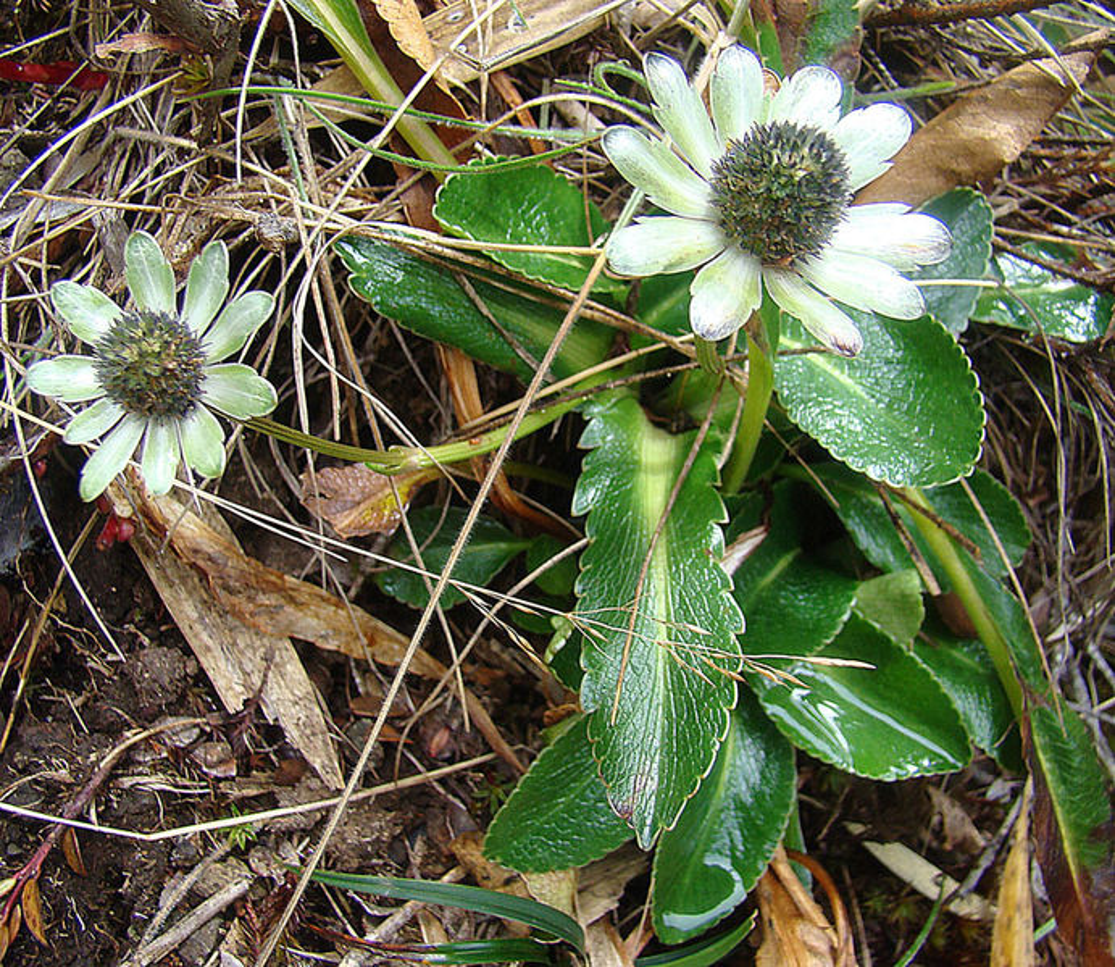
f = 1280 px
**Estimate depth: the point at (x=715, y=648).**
0.154 m

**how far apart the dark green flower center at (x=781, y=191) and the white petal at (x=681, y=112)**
0.014 m

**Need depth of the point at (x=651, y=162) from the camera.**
0.136 m

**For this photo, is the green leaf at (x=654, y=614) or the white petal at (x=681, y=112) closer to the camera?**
the white petal

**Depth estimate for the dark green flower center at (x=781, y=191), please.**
0.138 m

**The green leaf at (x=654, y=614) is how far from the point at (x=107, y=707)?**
0.071 m

